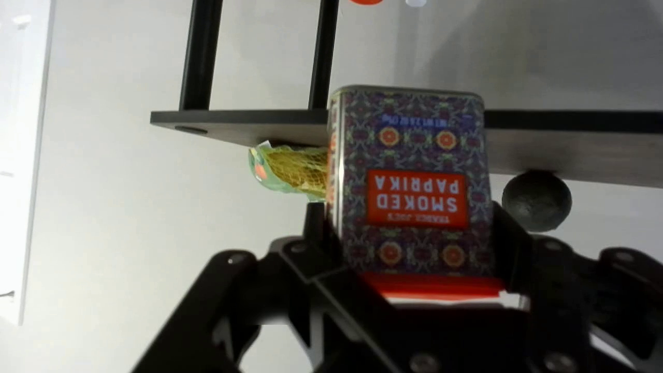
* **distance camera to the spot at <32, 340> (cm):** 122.6
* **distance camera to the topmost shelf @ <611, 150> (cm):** 23.6
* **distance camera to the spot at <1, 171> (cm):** 133.1
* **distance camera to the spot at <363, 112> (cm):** 14.2
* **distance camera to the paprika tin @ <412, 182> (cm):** 13.5
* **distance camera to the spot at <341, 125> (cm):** 14.1
